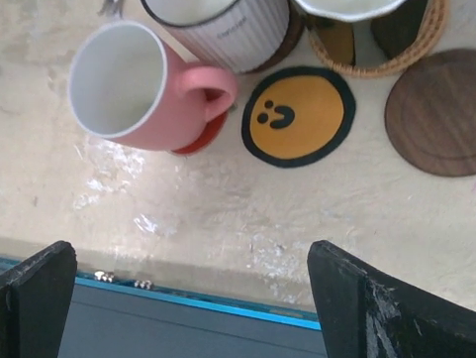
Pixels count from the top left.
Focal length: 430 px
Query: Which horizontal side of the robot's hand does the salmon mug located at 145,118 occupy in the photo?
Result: left
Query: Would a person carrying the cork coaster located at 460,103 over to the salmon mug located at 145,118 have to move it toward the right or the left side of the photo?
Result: left
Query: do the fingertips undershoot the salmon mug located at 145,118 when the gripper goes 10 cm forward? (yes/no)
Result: yes
